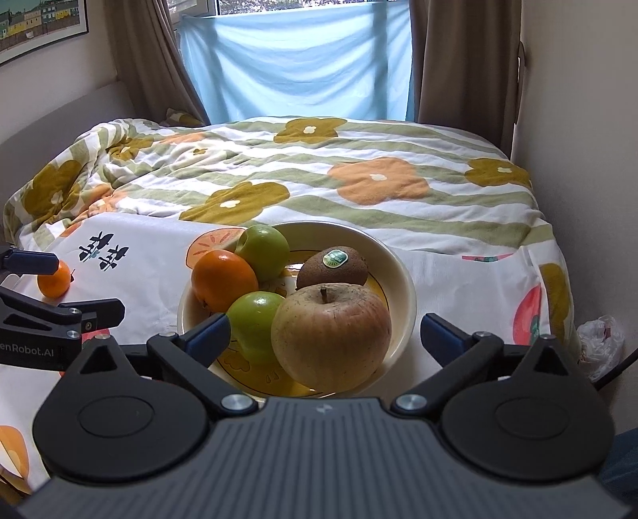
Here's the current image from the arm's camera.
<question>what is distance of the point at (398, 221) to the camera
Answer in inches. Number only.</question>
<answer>26.1</answer>
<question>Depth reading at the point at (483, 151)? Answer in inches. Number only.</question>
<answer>37.4</answer>
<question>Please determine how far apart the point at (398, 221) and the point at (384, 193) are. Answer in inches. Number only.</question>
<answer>4.8</answer>
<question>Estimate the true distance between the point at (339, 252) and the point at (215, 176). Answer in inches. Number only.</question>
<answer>31.9</answer>
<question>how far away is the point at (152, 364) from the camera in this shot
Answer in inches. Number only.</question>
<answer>3.0</answer>
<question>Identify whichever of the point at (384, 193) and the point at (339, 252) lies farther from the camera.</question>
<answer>point at (384, 193)</answer>
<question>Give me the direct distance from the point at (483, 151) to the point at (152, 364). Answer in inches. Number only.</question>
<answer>45.6</answer>
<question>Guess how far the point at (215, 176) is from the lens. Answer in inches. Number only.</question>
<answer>36.8</answer>
